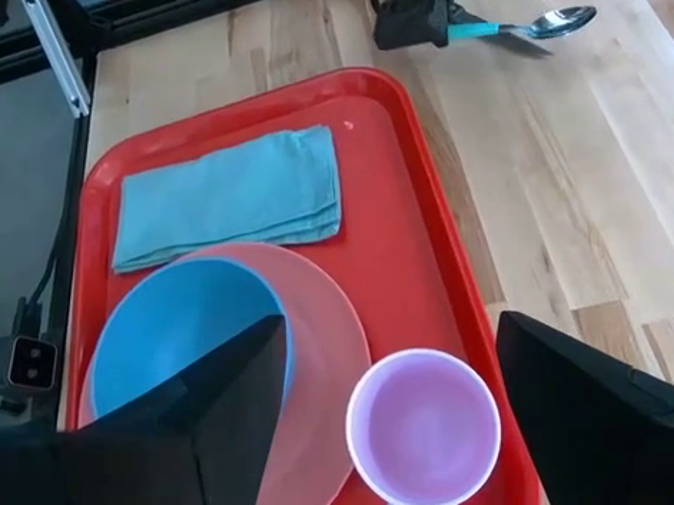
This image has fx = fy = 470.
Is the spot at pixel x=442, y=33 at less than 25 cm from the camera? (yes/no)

No.

